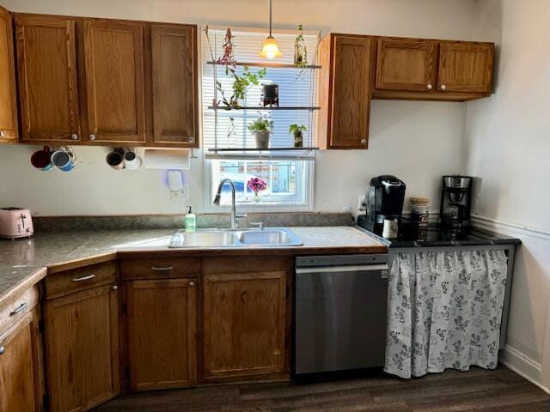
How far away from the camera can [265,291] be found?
89.6 inches

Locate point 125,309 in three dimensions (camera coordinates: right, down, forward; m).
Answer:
(-0.86, 0.59, 2.17)

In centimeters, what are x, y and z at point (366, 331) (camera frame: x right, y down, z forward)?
(57, 78, 236)

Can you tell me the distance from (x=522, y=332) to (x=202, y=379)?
2.09m

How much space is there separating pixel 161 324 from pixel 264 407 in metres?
0.76

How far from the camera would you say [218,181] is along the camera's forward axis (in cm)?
281

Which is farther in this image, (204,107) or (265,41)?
(204,107)

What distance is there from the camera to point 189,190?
276 centimetres

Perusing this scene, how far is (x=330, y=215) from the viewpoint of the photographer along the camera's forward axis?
2928 millimetres

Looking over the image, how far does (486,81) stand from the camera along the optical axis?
105 inches

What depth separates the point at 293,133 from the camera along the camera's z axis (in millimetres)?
2736

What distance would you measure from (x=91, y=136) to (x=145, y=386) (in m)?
1.53

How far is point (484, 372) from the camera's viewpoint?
254 cm

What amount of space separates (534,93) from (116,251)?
273cm

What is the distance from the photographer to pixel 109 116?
2297 millimetres

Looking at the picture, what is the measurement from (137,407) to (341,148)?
2.03 metres

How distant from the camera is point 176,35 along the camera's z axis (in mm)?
2307

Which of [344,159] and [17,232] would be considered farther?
[344,159]

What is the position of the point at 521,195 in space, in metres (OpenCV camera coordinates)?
(1.63, -0.07, 2.50)

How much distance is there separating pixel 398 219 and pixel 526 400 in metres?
1.30

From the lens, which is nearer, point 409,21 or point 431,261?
point 431,261
